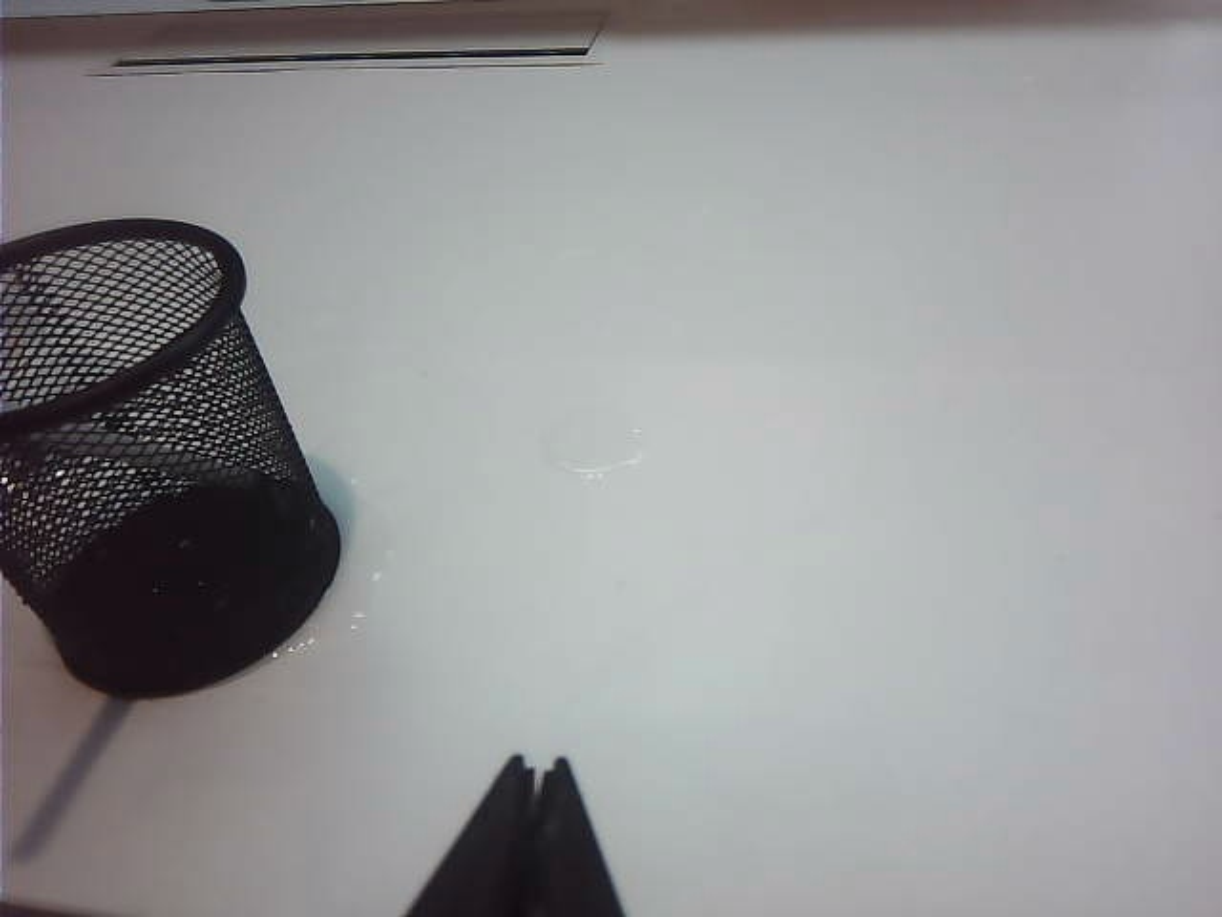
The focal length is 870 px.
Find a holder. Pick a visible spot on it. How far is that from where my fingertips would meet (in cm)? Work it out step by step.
Where the fingertips would meet: at (540, 794), depth ≈ 9.6 cm
Holder: at (157, 478), depth ≈ 20.5 cm
Forward = object depth - fingertip depth = 20.5 - 9.6 = 10.9 cm
Right of the fingertips ≈ -10.0 cm
Down from the fingertips ≈ -3.2 cm
Straight-line distance = √(forward² + right² + down²) = √(10.9² + (-10.0)² + (-3.2)²) = 15.1 cm
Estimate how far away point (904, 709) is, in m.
0.22
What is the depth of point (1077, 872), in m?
0.19
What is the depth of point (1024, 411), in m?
0.30
